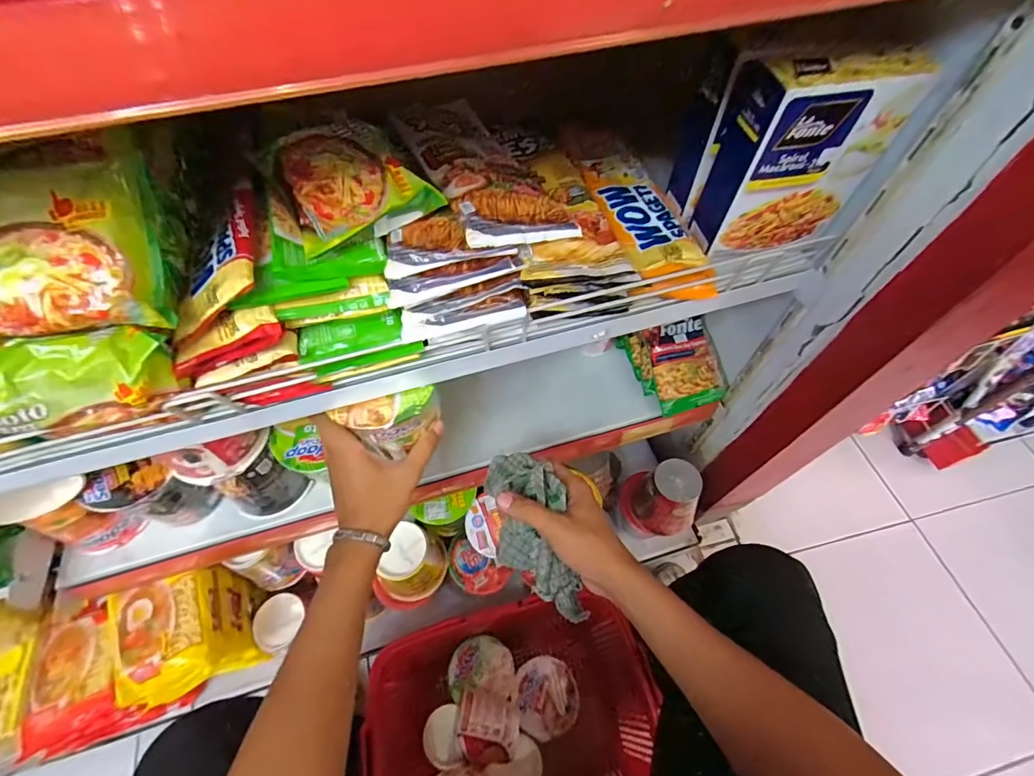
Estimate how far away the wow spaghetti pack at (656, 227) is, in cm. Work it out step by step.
Edges: (596, 158), (697, 300)
Actual span: about 17.4 cm
Span in pixels = sqrt((697 - 596)^2 + (300 - 158)^2) = 174 px
Focal length: about 440 px
Depth = focal length * actual span / span in pixels = 440 * 17.4 / 174 = 44.0 cm
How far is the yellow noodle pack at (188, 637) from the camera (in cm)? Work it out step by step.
Edges: (111, 638), (262, 595)
Actual span: about 20.8 cm
Span in pixels = sqrt((262 - 111)^2 + (638 - 595)^2) = 157 px
Depth = focal length * actual span / span in pixels = 440 * 20.8 / 157 = 58.3 cm
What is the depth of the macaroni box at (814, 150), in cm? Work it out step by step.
Edges: (858, 50), (707, 253)
Actual span: about 21.0 cm
Span in pixels = sqrt((858 - 707)^2 + (253 - 50)^2) = 253 px
Depth = focal length * actual span / span in pixels = 440 * 21.0 / 253 = 36.5 cm
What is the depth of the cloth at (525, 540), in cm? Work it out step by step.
Edges: (532, 456), (559, 613)
Actual span: about 16.4 cm
Span in pixels = sqrt((559 - 532)^2 + (613 - 456)^2) = 159 px
Depth = focal length * actual span / span in pixels = 440 * 16.4 / 159 = 45.4 cm
